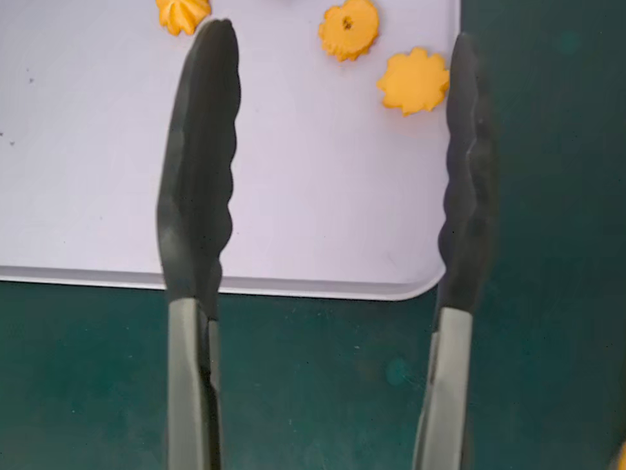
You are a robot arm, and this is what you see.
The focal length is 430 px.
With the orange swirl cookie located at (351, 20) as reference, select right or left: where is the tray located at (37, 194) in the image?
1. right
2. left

2

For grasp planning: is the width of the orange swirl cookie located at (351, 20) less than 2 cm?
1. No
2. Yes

1

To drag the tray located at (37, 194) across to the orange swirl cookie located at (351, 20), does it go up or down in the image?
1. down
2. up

2

